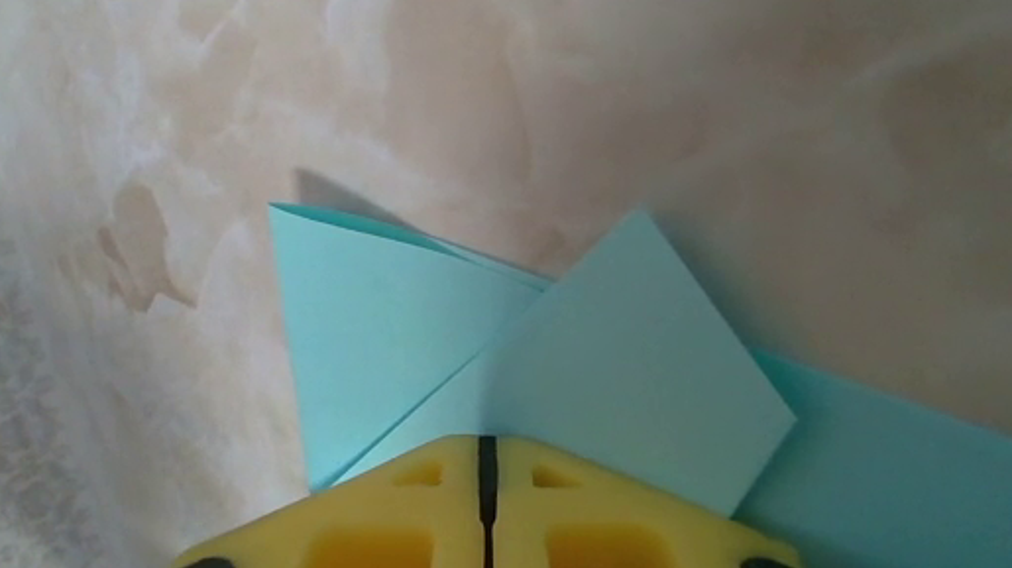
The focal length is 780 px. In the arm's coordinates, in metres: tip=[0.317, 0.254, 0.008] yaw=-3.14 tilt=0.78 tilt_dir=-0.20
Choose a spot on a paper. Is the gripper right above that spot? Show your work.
Paper: at (647, 372)
Where the gripper would land: (506, 467)
Error right in the image ≈ 0.019 m
Error up in the image ≈ 0.022 m
Image right, in the arm's axes = (cos(yaw), sin(yaw)) = (cos(-3.14), sin(-3.14)) = (-1.000, -0.002)
Image up, in the arm's axes = (-sin(yaw), cos(yaw)) = (0.002, -1.000)
Move = error right × image right + error up × image up = 0.019 × (-1.000, -0.002) + 0.022 × (0.002, -1.000) = (-0.019, -0.022) m
New position = tip + move = (0.317, 0.254) + (-0.019, -0.022) = (0.298, 0.232) m
Distance to move = √((-0.019)² + (-0.022)²) = 0.029 m
Lined up (within 0.02 m)? 0.029 ≥ 0.02, so no
